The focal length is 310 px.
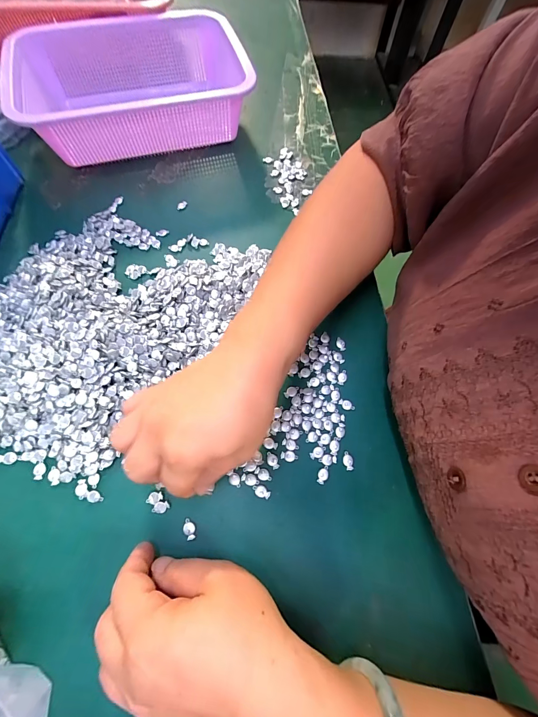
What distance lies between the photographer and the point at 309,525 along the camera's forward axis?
0.786ft

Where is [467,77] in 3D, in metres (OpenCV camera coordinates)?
(0.116, -0.164, 0.174)

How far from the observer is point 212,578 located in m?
0.179

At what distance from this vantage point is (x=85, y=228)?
0.337m

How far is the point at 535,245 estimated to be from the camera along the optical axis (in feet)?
0.511

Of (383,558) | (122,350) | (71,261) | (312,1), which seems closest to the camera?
(383,558)

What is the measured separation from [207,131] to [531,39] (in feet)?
1.067

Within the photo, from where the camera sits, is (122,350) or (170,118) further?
(170,118)

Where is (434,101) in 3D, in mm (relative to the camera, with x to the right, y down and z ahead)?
(101, -157, 183)

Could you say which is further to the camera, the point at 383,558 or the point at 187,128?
the point at 187,128

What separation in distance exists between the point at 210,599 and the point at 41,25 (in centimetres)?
61.1

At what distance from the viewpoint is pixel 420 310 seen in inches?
8.50

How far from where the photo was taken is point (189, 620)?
0.530 ft

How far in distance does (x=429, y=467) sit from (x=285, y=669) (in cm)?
13.3

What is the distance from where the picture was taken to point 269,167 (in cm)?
39.1

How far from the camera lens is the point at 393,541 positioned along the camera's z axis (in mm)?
236

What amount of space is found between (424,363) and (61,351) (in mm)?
282

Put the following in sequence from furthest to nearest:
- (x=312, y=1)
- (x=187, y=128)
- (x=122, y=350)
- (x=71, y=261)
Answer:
(x=312, y=1) → (x=187, y=128) → (x=71, y=261) → (x=122, y=350)

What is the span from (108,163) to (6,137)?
140mm

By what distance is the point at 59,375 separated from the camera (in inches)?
10.06

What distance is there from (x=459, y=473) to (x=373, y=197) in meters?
0.193

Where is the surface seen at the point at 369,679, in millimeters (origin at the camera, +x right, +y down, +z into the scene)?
(54, 171, 170)

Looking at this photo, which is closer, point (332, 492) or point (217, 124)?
point (332, 492)
